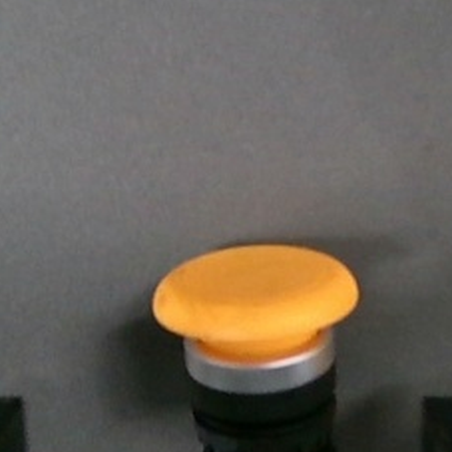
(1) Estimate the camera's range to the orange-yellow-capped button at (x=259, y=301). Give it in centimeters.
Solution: Roughly 14.1 cm from the viewpoint.
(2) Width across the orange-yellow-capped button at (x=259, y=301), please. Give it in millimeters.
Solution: Roughly 39 mm.
